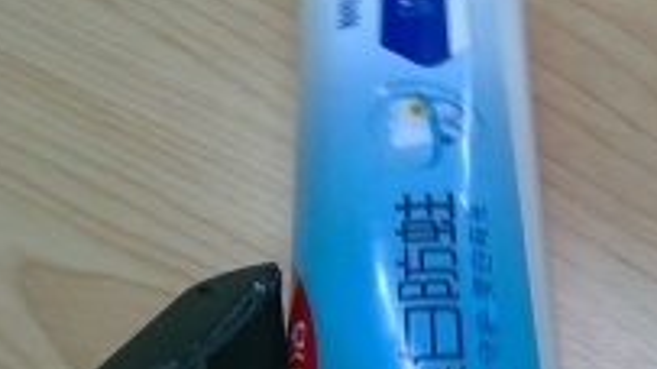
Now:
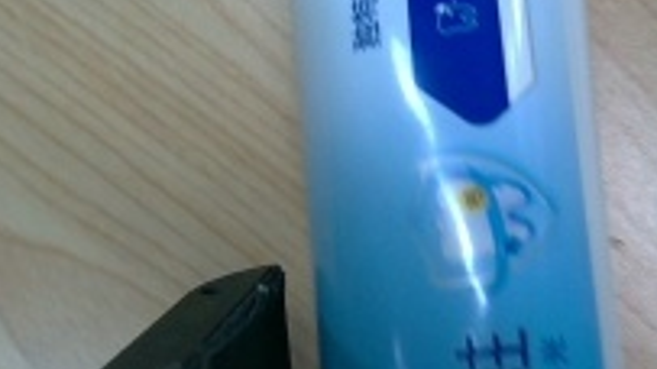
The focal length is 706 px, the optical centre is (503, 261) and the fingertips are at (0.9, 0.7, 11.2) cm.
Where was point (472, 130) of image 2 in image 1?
[420, 70]
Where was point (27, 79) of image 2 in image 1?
[85, 153]
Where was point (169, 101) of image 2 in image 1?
[199, 151]
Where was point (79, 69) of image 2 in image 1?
[127, 140]
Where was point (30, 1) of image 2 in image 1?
[90, 99]
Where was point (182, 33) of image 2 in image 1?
[212, 105]
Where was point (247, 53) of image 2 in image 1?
[263, 110]
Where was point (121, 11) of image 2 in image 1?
[161, 96]
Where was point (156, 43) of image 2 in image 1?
[190, 113]
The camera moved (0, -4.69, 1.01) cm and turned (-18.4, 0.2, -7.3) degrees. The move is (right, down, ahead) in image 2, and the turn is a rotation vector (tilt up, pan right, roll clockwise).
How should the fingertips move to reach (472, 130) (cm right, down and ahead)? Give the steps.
In image 1: (420, 70)
Lens distortion: small
Without the rotation = (420, 70) rotated by (18.4, -0.2, 7.3) degrees = (449, -218)
Shift in y = -218 - 130 = -348 px
Pixels from centre = -218 - 261 = -479 px
Depth = (focal length * move down - pixels from centre * move ahead) / shift = (706 * (-4.69) - (-479) * 1.01) / (-348) = (-3311.14 - (-483.79)) / (-348) = -2827.35 / (-348) = 8.1 cm
Right of the camera = (x - centre x) * depth / focal length = (472 - 503) * 8.1 / 706 = -0.4 cm
Down from the camera = (y - centre y) * depth / focal length = (130 - 261) * 8.1 / 706 = -1.5 cm
Offset = (right, down, depth) - fingertips = (-0.4, -1.5, 8.1) - (0.9, 0.7, 11.2) = (-1.3, -2.2, -3.1) cm
Between the fingers? no
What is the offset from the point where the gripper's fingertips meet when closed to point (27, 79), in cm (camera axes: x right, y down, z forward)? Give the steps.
In image 1: (85, 153)
Lens distortion: small
Without the rotation = (85, 153) rotated by (18.4, -0.2, 7.3) degrees = (64, -163)
Shift in y = -163 - 79 = -242 px
Pixels from centre = -163 - 261 = -424 px
Depth = (focal length * move down - pixels from centre * move ahead) / shift = (706 * (-4.69) - (-424) * 1.01) / (-242) = (-3311.14 - (-428.24)) / (-242) = -2882.9 / (-242) = 11.9 cm
Right of the camera = (x - centre x) * depth / focal length = (27 - 503) * 11.9 / 706 = -8.0 cm
Down from the camera = (y - centre y) * depth / focal length = (79 - 261) * 11.9 / 706 = -3.1 cm
Offset = (right, down, depth) - fingertips = (-8.0, -3.1, 11.9) - (0.9, 0.7, 11.2) = (-8.9, -3.8, 0.7) cm
Between the fingers? no
